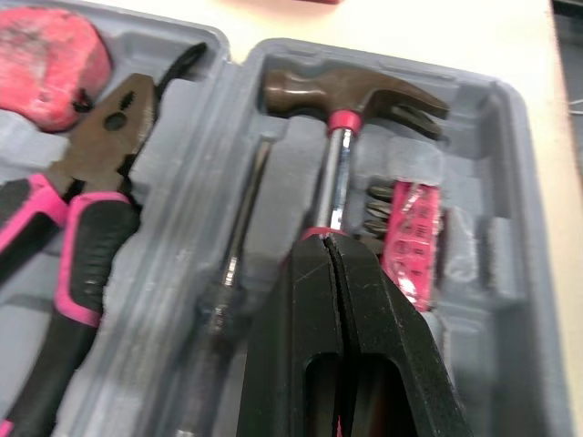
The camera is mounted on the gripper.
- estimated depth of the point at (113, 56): 16 centimeters
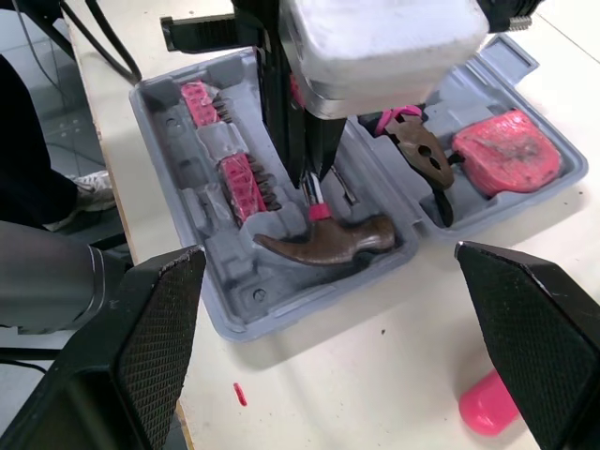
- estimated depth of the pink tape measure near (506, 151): 23 centimeters
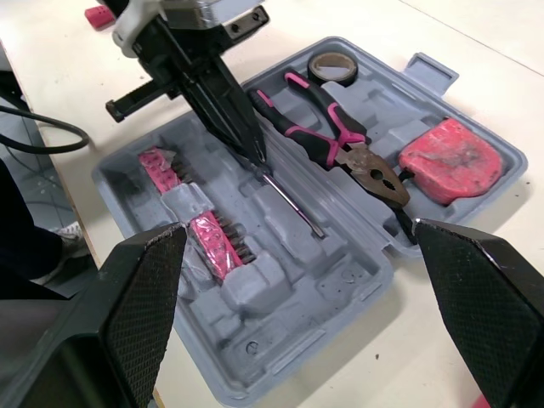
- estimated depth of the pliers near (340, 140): 25 centimeters
